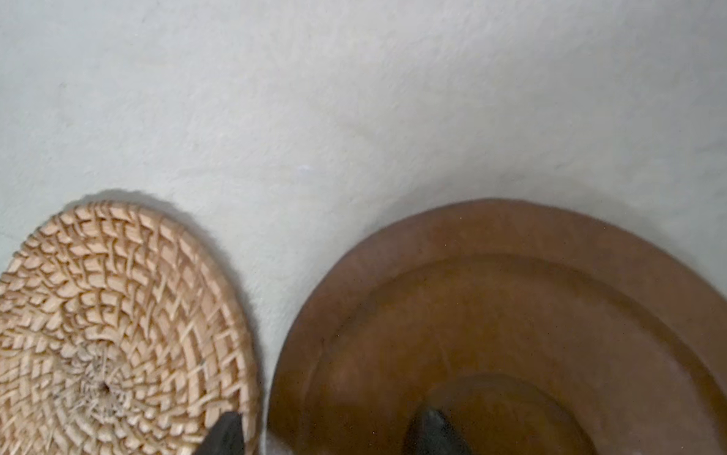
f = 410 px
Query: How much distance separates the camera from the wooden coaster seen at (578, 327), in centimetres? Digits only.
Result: 8.9
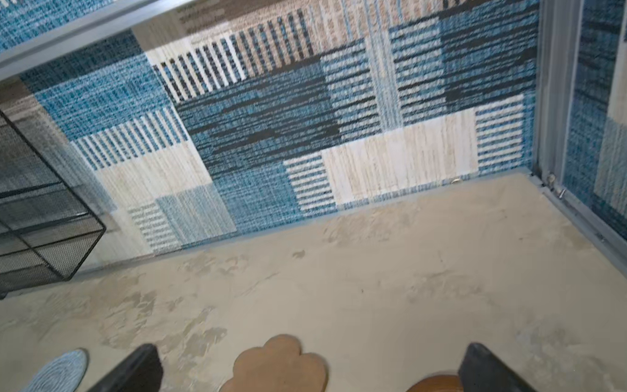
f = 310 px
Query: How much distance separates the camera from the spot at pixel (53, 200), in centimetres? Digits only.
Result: 59.9
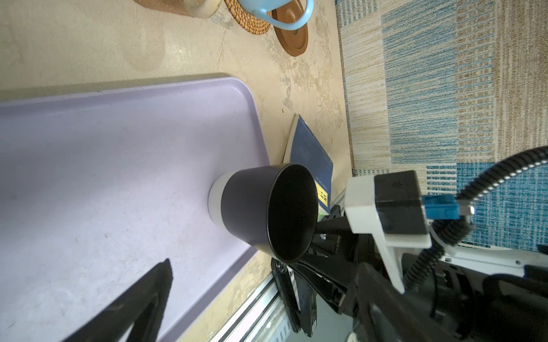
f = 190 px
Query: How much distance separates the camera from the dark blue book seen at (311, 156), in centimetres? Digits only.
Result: 39.9
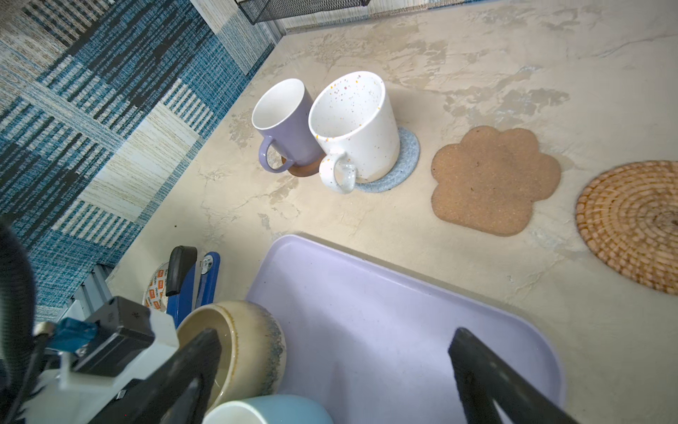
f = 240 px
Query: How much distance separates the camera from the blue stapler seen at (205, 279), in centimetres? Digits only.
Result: 36.5
